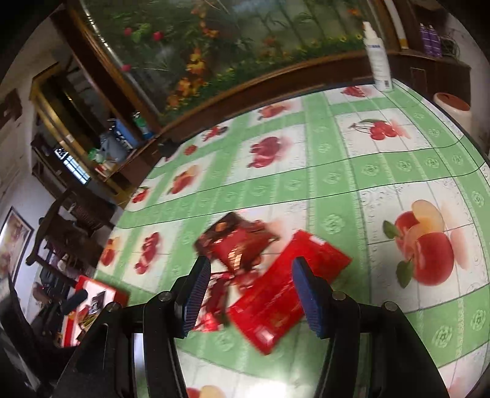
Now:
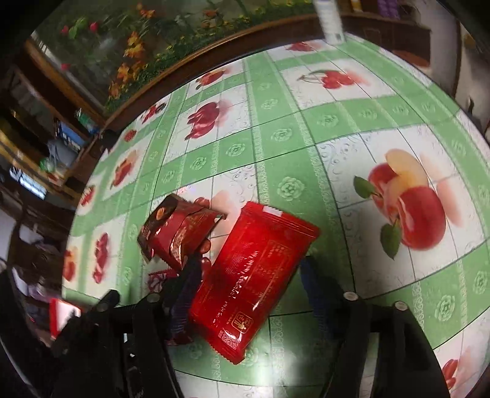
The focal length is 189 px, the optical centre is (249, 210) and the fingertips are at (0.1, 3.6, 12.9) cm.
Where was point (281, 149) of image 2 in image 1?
[330, 191]
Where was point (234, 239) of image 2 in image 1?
[283, 257]
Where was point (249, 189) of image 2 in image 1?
[301, 220]
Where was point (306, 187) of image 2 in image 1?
[346, 225]
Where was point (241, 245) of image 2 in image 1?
[288, 263]
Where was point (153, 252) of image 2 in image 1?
[211, 256]
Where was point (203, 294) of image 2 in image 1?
[249, 296]
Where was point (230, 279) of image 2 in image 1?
[275, 287]
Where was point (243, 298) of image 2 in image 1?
[282, 304]
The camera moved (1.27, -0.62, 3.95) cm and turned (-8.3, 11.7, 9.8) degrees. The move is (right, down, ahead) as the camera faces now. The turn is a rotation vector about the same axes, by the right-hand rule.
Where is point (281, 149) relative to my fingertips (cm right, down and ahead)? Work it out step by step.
Match in image 1: (330, 191)
Lens distortion: small
Without the rotation = (330, 191) rotated by (8.3, -11.7, -9.8) degrees = (283, 155)
Parallax in y = 155 − 149 = 6 px, too small to triangulate
Estimated depth ≈ 17.3 cm
Right of the camera ≈ 3.0 cm
Down from the camera ≈ -5.9 cm
From the fingertips = (right, down, depth) − fingertips = (3.0, -5.9, 17.3) − (0.1, 3.6, 12.9) = (2.9, -9.5, 4.4) cm
Between the fingers? no
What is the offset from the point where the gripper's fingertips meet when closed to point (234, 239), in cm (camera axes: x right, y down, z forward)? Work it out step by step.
Match in image 1: (283, 257)
Lens distortion: too large to triangulate
Estimated depth ≈ 13.7 cm
Right of the camera = (x − centre x) × depth ÷ focal length = (234 − 249) × 13.7 ÷ 189 = -1.1 cm
Down from the camera = (y − centre y) × depth ÷ focal length = (239 − 210) × 13.7 ÷ 189 = 2.1 cm
From the fingertips = (right, down, depth) − fingertips = (-1.1, 2.1, 13.7) − (0.1, 3.6, 12.9) = (-1.2, -1.5, 0.8) cm
Between the fingers? maybe
